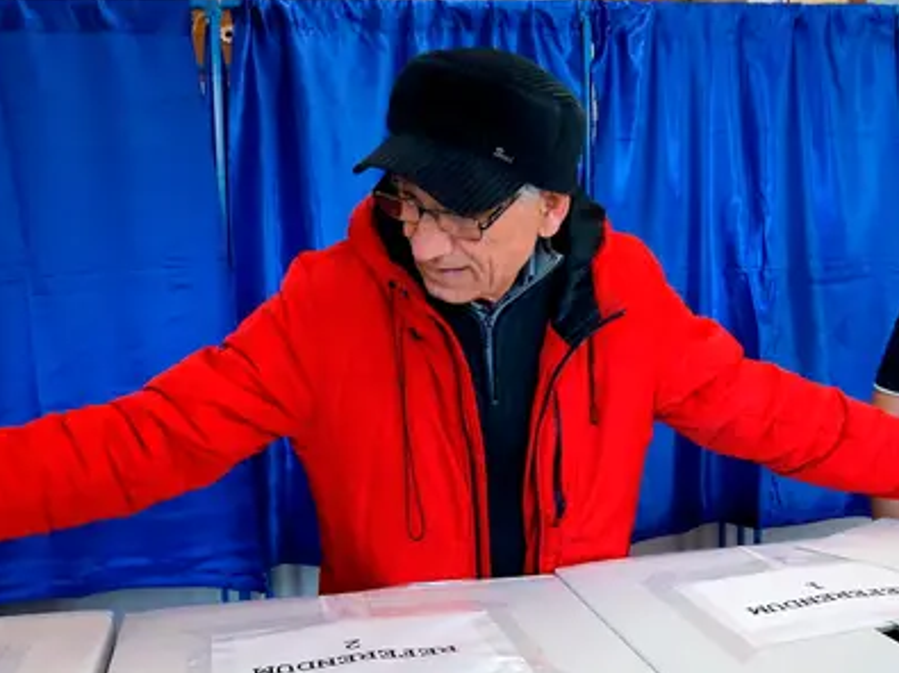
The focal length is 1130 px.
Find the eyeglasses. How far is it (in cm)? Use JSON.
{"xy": [438, 217], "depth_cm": 122.1}
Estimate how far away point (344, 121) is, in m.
2.459
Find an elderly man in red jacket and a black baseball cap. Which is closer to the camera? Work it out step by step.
Elderly man in red jacket: pixel (424, 385), depth: about 132.8 cm
Black baseball cap: pixel (481, 128), depth: about 117.9 cm
Compare the depths: 117.9 < 132.8
Closer: black baseball cap
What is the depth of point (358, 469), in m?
1.363
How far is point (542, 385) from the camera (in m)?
1.314
